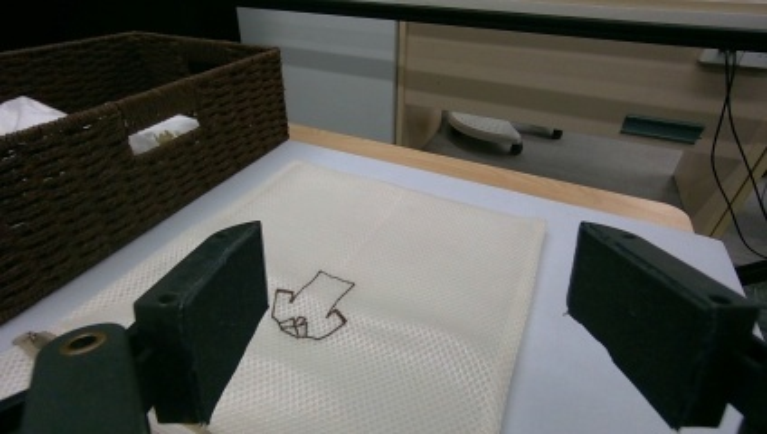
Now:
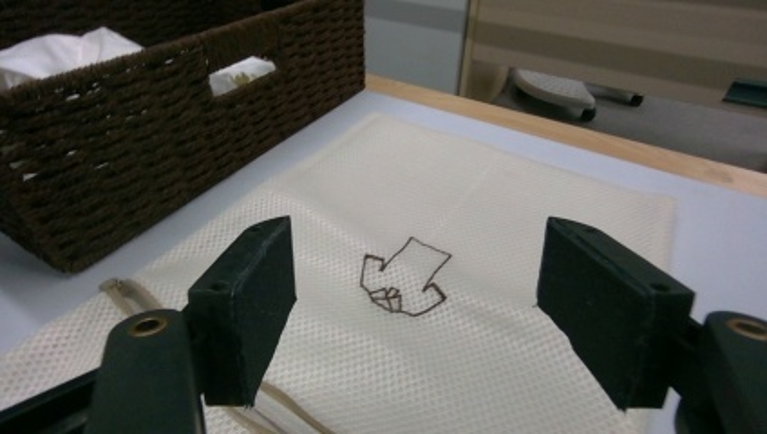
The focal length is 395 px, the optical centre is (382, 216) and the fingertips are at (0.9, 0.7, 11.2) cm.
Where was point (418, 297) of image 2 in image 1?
[322, 323]
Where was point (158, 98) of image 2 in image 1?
[76, 160]
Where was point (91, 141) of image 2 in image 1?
[6, 203]
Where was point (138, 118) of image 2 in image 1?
[56, 179]
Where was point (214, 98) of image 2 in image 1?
[134, 156]
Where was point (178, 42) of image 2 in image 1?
[95, 109]
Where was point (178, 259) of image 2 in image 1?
[97, 308]
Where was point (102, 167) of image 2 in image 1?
[17, 226]
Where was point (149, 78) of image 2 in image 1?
[66, 143]
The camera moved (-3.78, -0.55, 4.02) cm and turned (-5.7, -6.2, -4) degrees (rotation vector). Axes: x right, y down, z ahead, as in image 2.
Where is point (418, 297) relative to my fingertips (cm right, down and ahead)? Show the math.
In image 1: (322, 323)
Lens distortion: small
Without the rotation = (322, 323) rotated by (5.7, 6.2, 4) degrees = (360, 278)
Shift in x = 360 - 418 = -58 px
Pixels from centre = 360 - 382 = -22 px
Depth = (focal length * move right - pixels from centre * move ahead) / shift = (395 * (-3.78) - (-22) * 4.02) / (-58) = (-1493.1 - (-88.44)) / (-58) = -1404.66 / (-58) = 24.2 cm
Right of the camera = (x - centre x) * depth / focal length = (418 - 382) * 24.2 / 395 = 2.2 cm
Down from the camera = (y - centre y) * depth / focal length = (297 - 216) * 24.2 / 395 = 5.0 cm
Offset = (right, down, depth) - fingertips = (2.2, 5.0, 24.2) - (0.9, 0.7, 11.2) = (1.3, 4.3, 13.0) cm
Is that point where the fingertips would close? no
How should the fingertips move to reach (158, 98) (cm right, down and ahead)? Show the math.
In image 1: (76, 160)
Lens distortion: small
Without the rotation = (76, 160) rotated by (5.7, 6.2, 4) degrees = (139, 106)
Shift in x = 139 - 158 = -19 px
Pixels from centre = 139 - 382 = -243 px
Depth = (focal length * move right - pixels from centre * move ahead) / shift = (395 * (-3.78) - (-243) * 4.02) / (-19) = (-1493.1 - (-976.86)) / (-19) = -516.24 / (-19) = 27.2 cm
Right of the camera ≈ -15.6 cm
Down from the camera ≈ -8.3 cm
Offset = (right, down, depth) - fingertips = (-15.6, -8.3, 27.2) - (0.9, 0.7, 11.2) = (-16.5, -9.0, 16.0) cm
Is that point where the fingertips would close? no
